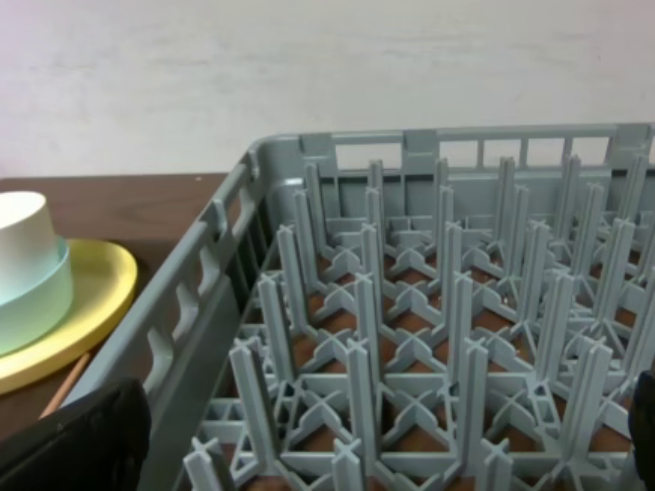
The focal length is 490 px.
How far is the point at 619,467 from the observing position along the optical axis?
0.776 ft

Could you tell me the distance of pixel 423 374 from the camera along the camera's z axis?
0.985ft

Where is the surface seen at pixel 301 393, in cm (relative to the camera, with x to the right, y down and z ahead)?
(-1.4, 8.9, 30.0)

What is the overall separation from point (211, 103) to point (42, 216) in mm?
265

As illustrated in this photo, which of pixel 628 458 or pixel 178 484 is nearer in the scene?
pixel 628 458

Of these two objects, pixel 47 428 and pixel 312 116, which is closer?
pixel 47 428

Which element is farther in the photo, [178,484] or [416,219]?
[416,219]

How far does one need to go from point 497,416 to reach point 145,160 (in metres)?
0.533

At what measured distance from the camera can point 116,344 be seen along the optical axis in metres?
0.229

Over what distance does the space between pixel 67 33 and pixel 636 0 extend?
61.1 cm

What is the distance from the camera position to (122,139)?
62.9 centimetres

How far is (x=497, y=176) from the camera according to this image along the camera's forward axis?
16.21 inches

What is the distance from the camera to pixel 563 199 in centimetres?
40.7

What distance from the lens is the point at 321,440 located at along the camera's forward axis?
27.7 cm

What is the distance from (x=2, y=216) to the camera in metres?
0.392

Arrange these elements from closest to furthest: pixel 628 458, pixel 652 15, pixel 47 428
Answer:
pixel 47 428 → pixel 628 458 → pixel 652 15

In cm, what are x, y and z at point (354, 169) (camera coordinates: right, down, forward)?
(2.6, -7.0, 45.2)

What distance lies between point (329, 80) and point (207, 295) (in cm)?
32.5

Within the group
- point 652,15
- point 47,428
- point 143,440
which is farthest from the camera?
point 652,15

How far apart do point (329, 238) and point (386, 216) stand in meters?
0.058

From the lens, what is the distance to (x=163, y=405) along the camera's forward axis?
257mm

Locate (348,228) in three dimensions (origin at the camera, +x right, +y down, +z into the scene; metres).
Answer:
(0.021, -0.016, 0.457)

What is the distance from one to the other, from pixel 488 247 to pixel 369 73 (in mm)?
249
